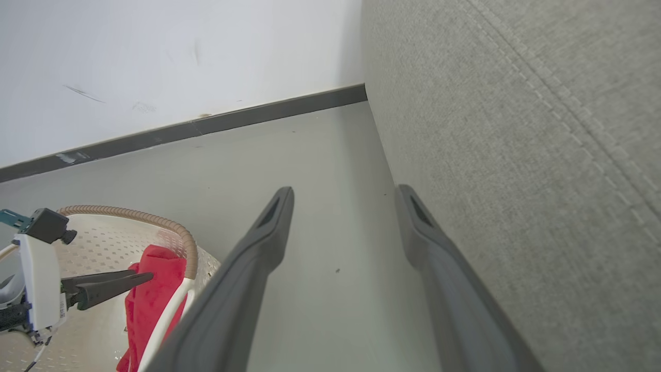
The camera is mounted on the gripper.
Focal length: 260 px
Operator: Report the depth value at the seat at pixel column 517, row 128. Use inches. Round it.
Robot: Somewhere near 4in.
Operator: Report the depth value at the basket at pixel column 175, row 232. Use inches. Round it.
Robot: Somewhere near 12in.
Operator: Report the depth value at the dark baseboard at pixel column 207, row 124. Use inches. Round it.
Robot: Somewhere near 22in.
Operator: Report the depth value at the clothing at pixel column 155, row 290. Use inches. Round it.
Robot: Somewhere near 13in.
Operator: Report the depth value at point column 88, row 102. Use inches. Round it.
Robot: Somewhere near 19in.
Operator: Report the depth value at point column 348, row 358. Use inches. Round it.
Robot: Somewhere near 13in.
